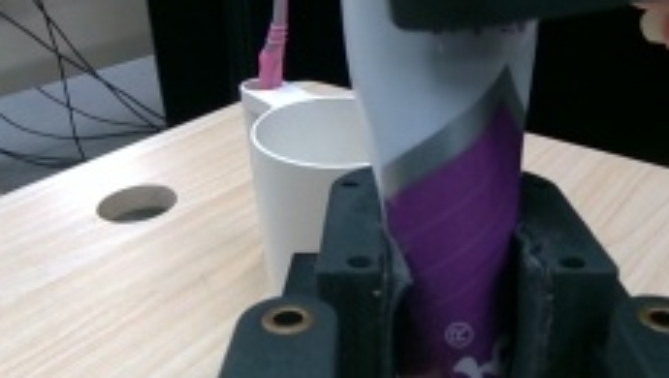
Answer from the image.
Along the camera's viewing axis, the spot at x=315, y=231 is 25.6 centimetres out.
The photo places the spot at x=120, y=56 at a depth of 175.6 centimetres.
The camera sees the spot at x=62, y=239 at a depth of 38.8 centimetres.
